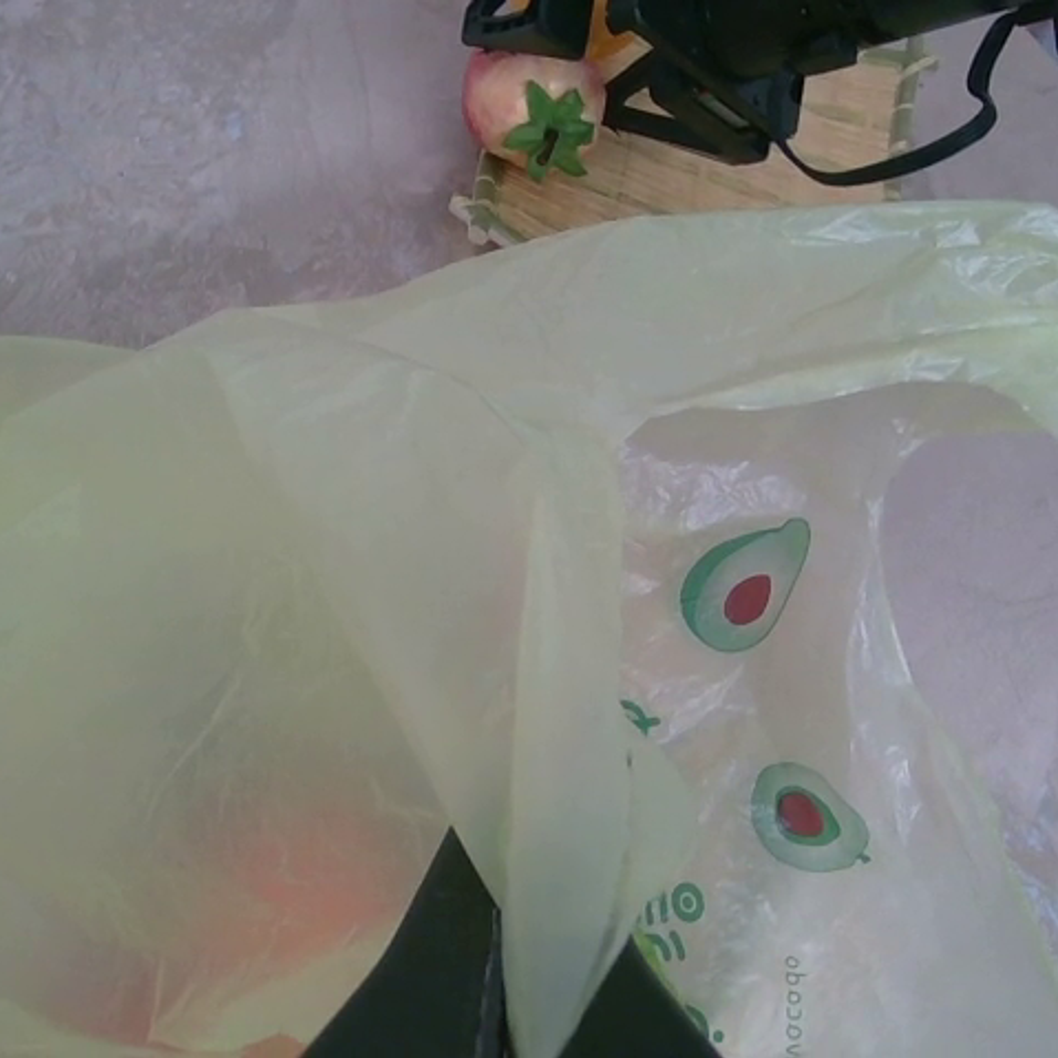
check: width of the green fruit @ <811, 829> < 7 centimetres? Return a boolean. true
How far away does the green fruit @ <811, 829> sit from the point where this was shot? approximately 30.3 centimetres
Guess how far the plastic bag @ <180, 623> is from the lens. approximately 26.4 centimetres
